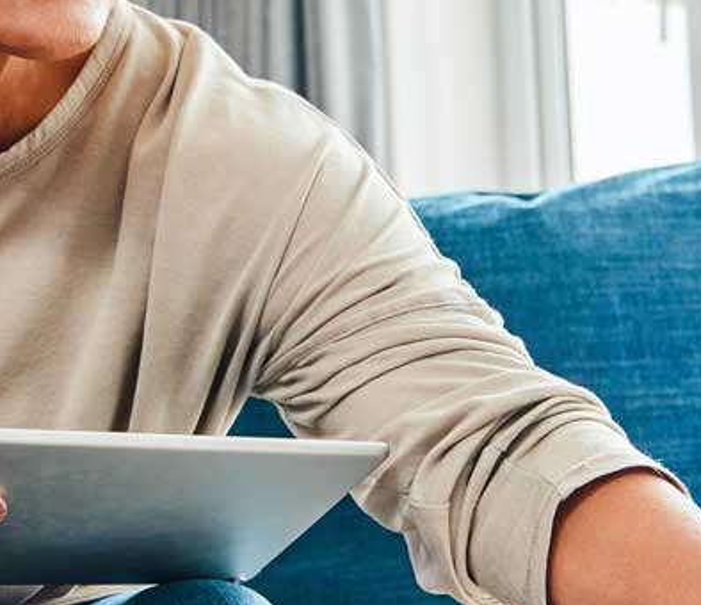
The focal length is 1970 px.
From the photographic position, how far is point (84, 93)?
1.20 m

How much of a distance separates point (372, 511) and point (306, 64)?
1.94 m

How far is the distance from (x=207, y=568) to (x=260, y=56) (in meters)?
2.00

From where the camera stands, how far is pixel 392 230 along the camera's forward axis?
1.16 meters

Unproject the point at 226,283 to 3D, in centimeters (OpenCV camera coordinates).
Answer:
(-7, -1, 116)

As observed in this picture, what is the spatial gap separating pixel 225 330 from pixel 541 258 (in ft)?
1.76

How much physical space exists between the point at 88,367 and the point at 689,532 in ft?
1.34

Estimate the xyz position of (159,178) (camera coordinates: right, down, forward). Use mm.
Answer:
(-116, -75, 1189)

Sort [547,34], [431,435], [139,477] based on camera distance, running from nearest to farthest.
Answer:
1. [139,477]
2. [431,435]
3. [547,34]

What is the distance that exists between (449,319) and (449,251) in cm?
55

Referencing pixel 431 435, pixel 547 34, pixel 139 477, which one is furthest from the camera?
pixel 547 34

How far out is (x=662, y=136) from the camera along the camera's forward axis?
9.36 ft

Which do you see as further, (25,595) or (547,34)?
(547,34)

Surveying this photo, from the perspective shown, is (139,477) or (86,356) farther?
(86,356)

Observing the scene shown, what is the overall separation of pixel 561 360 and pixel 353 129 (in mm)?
1323

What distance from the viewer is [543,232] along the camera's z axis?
1.65 m

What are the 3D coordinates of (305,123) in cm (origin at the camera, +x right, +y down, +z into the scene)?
(-3, -11, 121)

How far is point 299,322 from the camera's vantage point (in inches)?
44.8

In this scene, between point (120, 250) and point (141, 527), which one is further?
point (120, 250)

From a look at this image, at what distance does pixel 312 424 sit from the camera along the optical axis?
1.14m

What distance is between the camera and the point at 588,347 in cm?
163

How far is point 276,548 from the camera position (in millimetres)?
1058

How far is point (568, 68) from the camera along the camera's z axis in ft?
9.95
